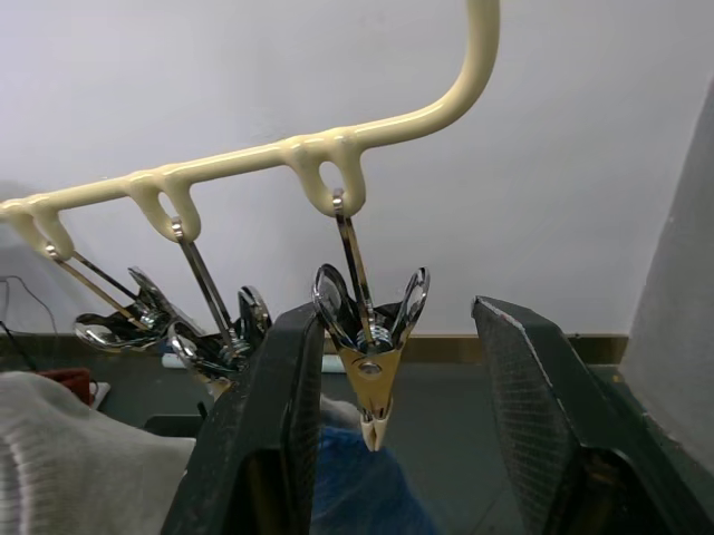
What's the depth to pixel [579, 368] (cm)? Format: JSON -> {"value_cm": 7.0}
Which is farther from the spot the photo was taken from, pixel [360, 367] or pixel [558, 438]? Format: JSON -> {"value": "pixel [360, 367]"}
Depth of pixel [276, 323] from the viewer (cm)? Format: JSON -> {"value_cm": 8.7}
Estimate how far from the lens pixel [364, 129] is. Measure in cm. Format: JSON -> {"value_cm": 12.7}
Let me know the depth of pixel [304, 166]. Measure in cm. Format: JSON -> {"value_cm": 13.5}
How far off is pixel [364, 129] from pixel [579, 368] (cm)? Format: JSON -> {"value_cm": 8.7}
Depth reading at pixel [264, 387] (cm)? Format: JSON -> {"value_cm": 6.9}
